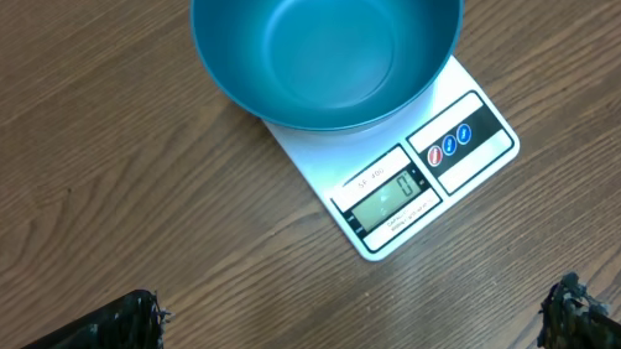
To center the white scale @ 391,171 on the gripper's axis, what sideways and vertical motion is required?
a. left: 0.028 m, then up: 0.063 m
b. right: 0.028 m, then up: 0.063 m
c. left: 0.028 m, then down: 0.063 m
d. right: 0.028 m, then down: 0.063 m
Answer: d
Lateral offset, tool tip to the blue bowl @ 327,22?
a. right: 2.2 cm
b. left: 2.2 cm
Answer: b
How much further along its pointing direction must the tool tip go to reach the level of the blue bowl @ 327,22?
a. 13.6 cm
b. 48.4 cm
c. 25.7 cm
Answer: c
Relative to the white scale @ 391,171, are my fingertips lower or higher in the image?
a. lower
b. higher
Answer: a
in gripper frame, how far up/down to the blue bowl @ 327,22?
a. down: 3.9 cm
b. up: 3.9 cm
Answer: b
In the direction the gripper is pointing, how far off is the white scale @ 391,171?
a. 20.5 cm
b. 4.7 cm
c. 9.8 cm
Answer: a
